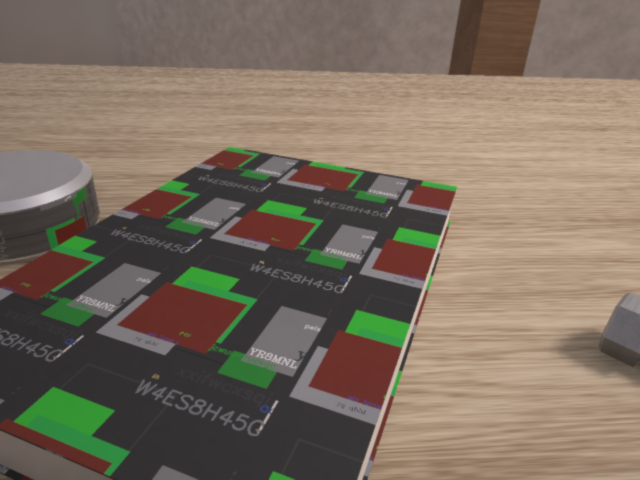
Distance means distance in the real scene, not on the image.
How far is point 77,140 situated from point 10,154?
13.7 centimetres

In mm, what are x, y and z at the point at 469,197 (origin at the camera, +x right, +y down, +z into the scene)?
(108, -31, 352)

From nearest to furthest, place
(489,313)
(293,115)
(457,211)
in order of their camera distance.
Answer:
1. (489,313)
2. (457,211)
3. (293,115)

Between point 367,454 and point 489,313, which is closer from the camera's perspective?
point 367,454

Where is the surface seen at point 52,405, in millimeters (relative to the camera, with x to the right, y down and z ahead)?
(-80, 49, 145)

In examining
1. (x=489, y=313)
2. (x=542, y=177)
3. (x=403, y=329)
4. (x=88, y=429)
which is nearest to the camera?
(x=88, y=429)

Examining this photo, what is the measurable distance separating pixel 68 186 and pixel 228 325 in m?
0.142

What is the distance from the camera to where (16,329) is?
0.173 meters

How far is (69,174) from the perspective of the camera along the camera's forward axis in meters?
0.270

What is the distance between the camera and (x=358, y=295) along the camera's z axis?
0.199 meters

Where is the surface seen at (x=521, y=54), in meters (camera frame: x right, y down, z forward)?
(0.511, -0.470, 1.235)

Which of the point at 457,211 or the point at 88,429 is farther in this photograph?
the point at 457,211

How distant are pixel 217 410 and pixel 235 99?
47.8cm

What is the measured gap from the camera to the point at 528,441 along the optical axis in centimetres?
17.1

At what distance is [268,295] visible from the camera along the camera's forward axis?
0.197 metres

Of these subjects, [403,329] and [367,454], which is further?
[403,329]

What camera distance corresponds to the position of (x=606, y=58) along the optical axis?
2.017 metres

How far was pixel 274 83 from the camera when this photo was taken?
0.649 m

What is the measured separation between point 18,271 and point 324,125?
341 mm

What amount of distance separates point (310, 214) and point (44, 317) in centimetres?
13.3

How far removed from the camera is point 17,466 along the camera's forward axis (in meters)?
0.150

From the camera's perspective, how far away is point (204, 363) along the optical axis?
16.2cm

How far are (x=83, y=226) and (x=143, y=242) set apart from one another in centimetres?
6.6
